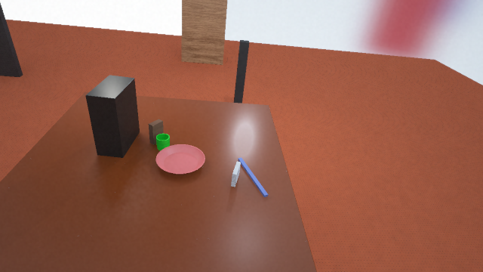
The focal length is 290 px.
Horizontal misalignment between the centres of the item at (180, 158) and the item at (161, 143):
12 centimetres
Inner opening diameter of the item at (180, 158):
17 centimetres
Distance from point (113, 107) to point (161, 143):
23 centimetres
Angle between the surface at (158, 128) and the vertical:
1 degree
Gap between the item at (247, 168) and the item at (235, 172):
3 centimetres
